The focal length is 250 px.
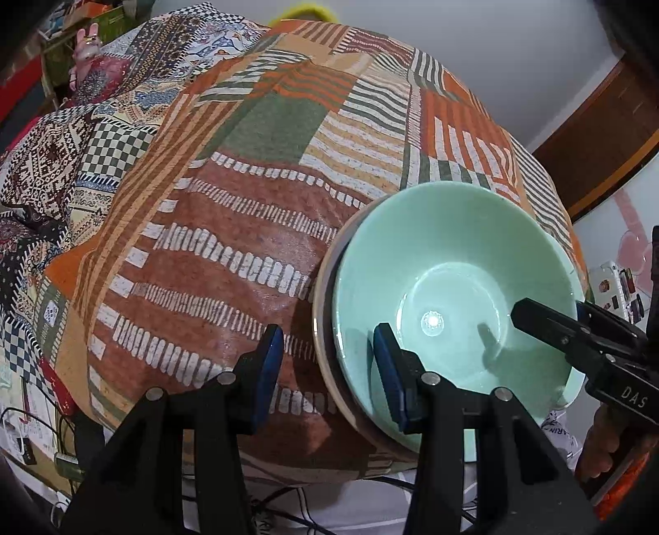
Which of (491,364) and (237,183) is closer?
(491,364)

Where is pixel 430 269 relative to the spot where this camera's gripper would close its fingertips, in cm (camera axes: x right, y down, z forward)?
(6.1, -3.3, 1.7)

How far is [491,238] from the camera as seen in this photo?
0.14 metres

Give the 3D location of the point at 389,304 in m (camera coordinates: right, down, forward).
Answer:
(0.032, 0.020, 0.132)

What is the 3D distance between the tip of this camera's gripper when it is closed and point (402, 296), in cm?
4.6

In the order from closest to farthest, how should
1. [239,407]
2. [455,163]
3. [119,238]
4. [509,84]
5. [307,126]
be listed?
1. [239,407]
2. [119,238]
3. [307,126]
4. [455,163]
5. [509,84]

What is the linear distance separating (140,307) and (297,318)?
0.329ft

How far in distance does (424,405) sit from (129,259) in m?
0.20

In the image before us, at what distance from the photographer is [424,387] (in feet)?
0.23

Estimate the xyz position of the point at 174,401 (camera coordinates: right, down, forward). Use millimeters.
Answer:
(-52, 45, 64)

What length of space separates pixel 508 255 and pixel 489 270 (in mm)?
17

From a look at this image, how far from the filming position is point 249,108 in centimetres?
19.8

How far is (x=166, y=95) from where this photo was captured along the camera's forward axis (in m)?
0.35

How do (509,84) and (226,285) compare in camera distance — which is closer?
(226,285)

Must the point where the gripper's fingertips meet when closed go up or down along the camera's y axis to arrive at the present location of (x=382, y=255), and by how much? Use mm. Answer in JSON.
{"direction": "up", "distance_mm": 40}

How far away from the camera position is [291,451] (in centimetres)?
10.2

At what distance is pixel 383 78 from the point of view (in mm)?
302

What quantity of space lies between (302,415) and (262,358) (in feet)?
0.15

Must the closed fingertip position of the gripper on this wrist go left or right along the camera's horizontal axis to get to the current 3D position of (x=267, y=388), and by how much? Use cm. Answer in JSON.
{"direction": "left", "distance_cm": 2.3}

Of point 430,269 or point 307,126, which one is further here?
point 307,126

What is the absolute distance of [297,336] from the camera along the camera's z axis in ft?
0.43

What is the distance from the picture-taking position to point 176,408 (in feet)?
0.20

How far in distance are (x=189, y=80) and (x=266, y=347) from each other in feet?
1.88

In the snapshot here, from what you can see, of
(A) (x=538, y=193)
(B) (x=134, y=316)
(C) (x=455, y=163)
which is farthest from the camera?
(A) (x=538, y=193)

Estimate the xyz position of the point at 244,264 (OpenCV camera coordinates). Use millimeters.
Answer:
(-50, -1, 140)

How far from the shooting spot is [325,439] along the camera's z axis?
107 mm
